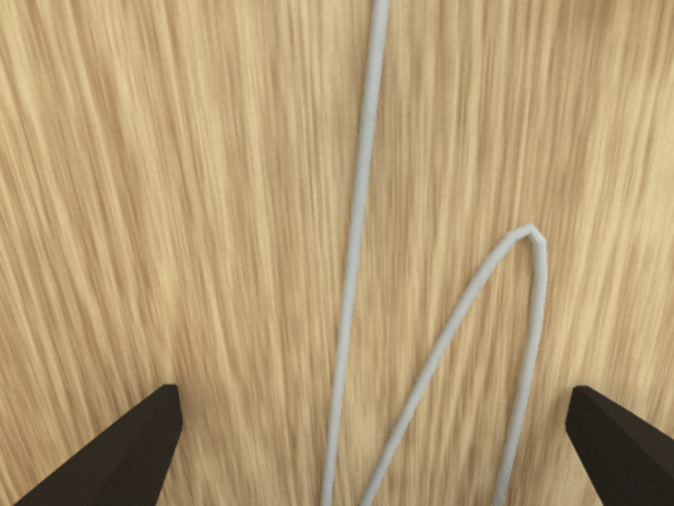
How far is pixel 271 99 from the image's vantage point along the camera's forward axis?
9.4cm

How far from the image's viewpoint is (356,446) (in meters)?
0.128

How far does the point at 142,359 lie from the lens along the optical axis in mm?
117

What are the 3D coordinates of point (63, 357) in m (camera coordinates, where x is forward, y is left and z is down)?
(0.117, 0.069, 0.026)

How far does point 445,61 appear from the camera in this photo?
0.091 meters

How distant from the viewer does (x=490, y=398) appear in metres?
0.122

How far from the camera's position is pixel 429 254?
10.7 cm

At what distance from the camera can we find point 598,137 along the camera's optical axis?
9.7 cm

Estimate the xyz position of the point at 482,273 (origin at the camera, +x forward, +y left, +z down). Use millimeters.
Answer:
(105, -33, 5)

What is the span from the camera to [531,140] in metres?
0.097

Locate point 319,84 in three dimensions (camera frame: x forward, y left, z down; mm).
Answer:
(93, 4, -34)

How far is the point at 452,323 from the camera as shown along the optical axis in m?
0.110

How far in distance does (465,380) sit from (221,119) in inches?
3.41

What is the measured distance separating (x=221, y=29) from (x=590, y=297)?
0.332 feet
